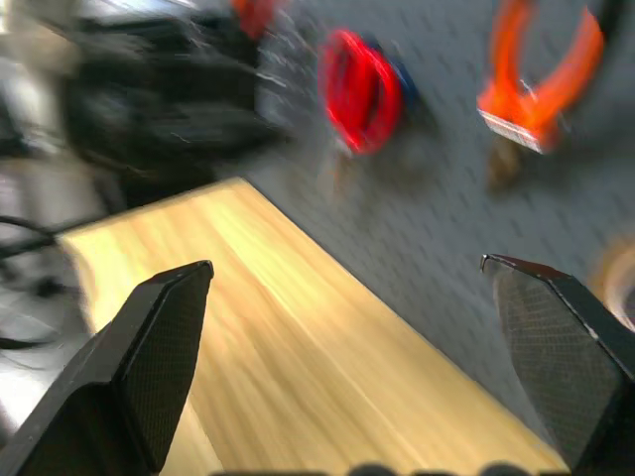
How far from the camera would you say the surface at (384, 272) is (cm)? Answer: 42.6 cm
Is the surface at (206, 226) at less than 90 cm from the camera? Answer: yes
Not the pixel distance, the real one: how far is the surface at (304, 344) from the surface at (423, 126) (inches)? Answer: 9.3 in
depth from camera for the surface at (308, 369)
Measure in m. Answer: 0.377 m
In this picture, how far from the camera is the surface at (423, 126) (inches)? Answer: 12.2 in
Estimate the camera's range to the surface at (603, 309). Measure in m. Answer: 0.071 m
